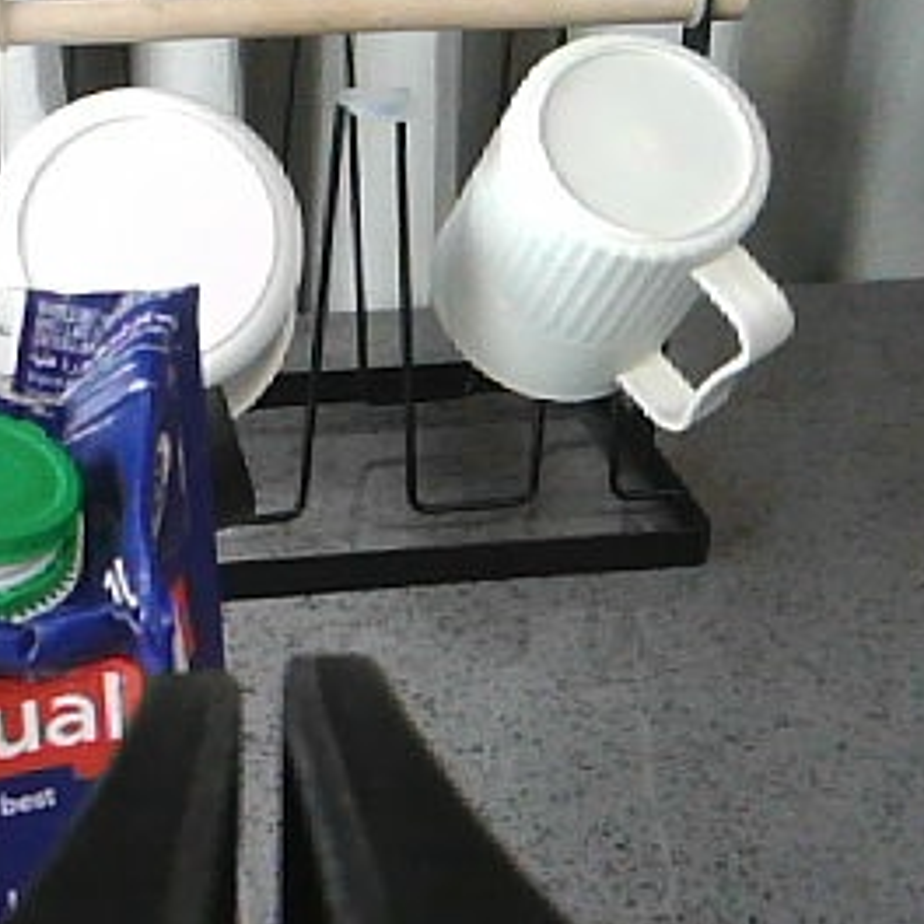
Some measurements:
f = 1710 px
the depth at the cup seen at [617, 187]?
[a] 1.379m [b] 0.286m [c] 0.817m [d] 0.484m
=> d
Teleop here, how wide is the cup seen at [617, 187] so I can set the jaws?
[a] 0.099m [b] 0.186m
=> a
